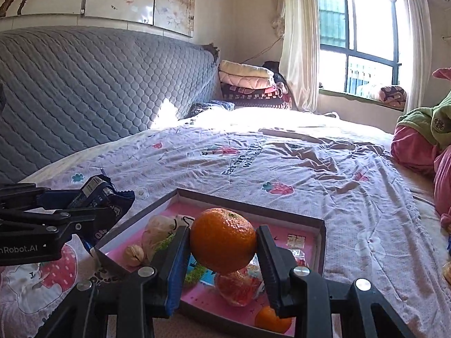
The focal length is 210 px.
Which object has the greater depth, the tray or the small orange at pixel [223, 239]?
the tray
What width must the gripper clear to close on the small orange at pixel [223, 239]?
~3.6 cm
